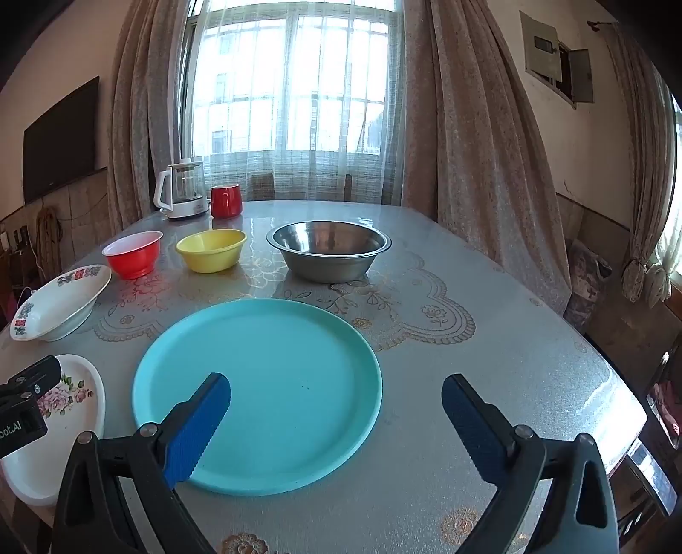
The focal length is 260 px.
1. Does the camera see the teal plate at (264, 388) at a greater distance than the surface at (255, 437)? Answer yes or no.
Yes
2. Between the red mug at (226, 200) and the red bowl at (134, 254), what's closest to the camera?
red bowl
3. Which is closer: the surface at (342, 457), the table at (490, 375)?
surface at (342, 457)
4. Which has the larger distance to the camera, the surface at (361, 482) or the surface at (331, 246)?
surface at (331, 246)
5. How far does the surface at (402, 181) lie from the point of view of this shot (cm)? A rough figure will do. Leave out the unit.
103
6. What's the 3D distance the red mug at (226, 200) to the surface at (361, 482) (cm)? A rough figure will do. Leave out the unit.
67
7. Does the camera see the surface at (245, 307) from a shorter distance than the surface at (221, 130)? Answer yes or no.
Yes
